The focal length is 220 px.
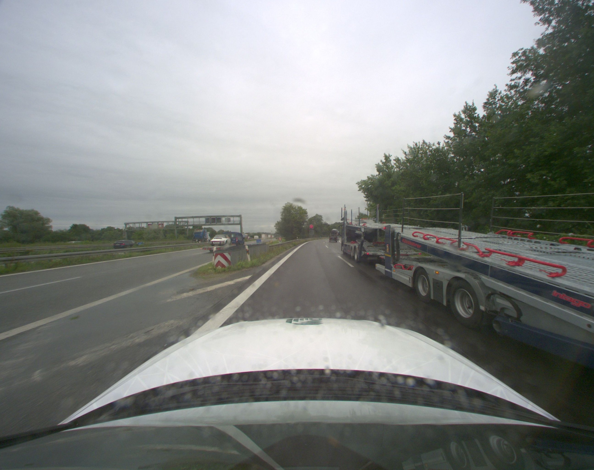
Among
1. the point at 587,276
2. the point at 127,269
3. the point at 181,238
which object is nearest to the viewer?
the point at 587,276

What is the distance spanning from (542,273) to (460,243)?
2.13 meters

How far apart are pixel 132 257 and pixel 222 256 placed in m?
14.2

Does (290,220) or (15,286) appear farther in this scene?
(290,220)

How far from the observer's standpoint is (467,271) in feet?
13.3

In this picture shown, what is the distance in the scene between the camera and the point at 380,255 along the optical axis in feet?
30.4

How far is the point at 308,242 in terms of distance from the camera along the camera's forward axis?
53.1m

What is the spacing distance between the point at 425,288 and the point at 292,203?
46.0m

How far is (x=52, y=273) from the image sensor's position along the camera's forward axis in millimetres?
10292

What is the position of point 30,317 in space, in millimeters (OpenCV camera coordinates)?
(-5457, 1655, 4475)

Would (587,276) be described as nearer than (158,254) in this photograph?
Yes

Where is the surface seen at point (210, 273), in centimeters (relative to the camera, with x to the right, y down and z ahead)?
(-381, 163, 929)

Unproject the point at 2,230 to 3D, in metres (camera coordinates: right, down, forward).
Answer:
(-92.00, -0.85, 68.41)

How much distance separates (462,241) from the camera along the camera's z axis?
4685 mm

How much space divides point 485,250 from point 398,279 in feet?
9.42

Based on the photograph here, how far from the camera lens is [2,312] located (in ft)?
15.7

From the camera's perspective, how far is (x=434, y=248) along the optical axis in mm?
4592

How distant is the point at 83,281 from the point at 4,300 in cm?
277

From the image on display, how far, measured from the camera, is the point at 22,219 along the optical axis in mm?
78799

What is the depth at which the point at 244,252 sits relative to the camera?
39.7 ft

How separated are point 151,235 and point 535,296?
209 ft

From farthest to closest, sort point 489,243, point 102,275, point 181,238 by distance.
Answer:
point 181,238 > point 102,275 > point 489,243

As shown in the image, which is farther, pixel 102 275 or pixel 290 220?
pixel 290 220
